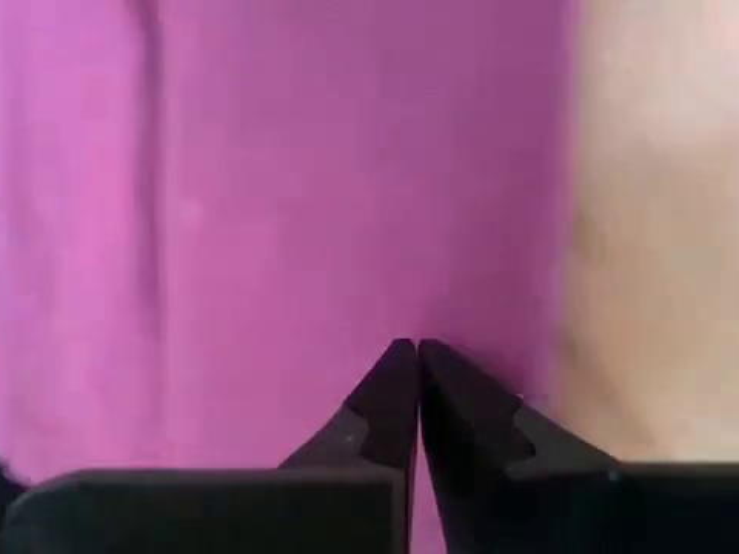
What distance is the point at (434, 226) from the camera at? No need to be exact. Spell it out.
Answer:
one hundred thirteen millimetres
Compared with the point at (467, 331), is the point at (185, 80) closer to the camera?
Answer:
no
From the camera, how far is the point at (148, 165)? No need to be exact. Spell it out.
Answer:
one hundred fifty-three millimetres
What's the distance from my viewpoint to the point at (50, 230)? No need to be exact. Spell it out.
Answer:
one hundred eighty millimetres
